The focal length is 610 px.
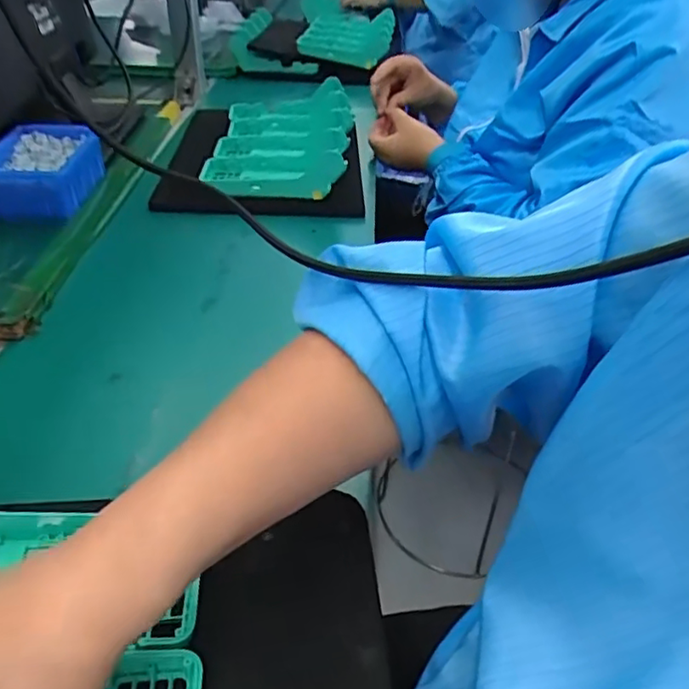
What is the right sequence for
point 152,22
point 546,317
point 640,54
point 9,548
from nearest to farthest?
point 546,317, point 9,548, point 640,54, point 152,22

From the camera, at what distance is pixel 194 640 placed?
293 mm

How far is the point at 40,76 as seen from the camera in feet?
2.437

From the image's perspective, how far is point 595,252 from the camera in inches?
9.66

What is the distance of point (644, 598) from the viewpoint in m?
0.216

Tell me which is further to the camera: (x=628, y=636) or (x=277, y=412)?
(x=277, y=412)

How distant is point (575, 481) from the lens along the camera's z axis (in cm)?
23.1

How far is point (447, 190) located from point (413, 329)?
52.5cm

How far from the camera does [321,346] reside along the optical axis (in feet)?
0.928

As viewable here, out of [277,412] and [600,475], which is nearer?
[600,475]

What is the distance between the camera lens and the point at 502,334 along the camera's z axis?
255 millimetres

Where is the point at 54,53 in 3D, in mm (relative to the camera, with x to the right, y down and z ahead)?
(-373, -376, 788)

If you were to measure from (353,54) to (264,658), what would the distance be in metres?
1.140

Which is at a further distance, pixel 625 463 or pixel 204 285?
pixel 204 285

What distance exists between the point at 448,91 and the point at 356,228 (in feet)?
1.348

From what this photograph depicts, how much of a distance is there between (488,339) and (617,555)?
0.310 feet

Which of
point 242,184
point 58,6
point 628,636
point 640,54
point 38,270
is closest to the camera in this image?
point 628,636

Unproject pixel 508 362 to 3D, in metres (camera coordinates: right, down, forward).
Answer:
(0.068, 0.008, 0.254)

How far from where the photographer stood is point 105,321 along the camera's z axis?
53.4 centimetres

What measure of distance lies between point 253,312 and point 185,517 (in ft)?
1.163

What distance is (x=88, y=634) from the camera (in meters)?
0.216

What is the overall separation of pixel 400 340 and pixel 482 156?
56.5 cm

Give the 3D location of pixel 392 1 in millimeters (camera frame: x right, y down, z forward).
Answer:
(115, -822, 1463)
